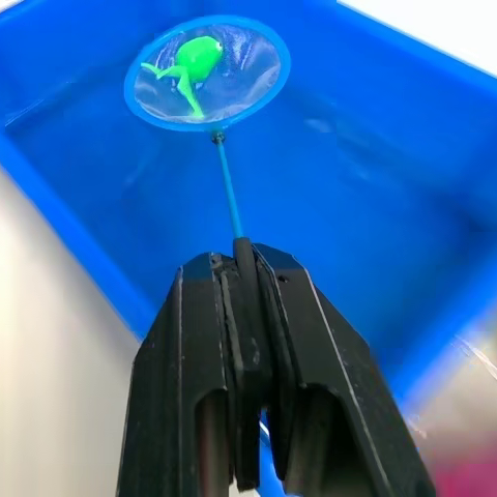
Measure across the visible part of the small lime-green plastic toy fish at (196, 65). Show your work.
Real size: about 2.8 cm
Edge pixels: (177, 86), (219, 42)
Apparent size = sqrt((219 - 177)^2 + (86 - 42)^2) = 61 px
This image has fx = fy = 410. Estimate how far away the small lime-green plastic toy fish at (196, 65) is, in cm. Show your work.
Depth = focal length * real size / apparent size = 410 * 2.8 / 61 = 18.8 cm
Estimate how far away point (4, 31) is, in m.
0.232
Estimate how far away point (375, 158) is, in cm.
22.5
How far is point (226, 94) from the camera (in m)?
0.180
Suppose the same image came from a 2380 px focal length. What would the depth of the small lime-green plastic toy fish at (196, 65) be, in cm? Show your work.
Depth = focal length * real size / apparent size = 2380 * 2.8 / 61 = 109.2 cm
